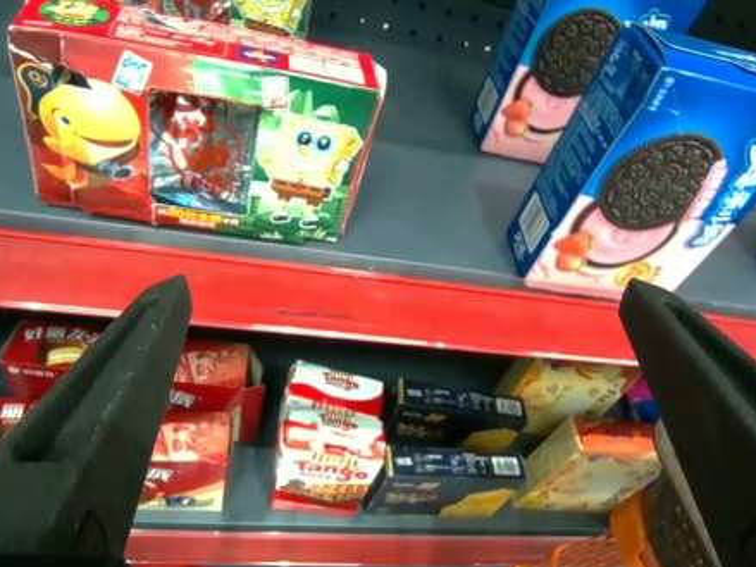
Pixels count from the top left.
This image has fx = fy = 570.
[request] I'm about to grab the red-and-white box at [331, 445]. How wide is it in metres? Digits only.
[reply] 0.104
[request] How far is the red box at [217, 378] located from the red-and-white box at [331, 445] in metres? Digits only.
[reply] 0.141
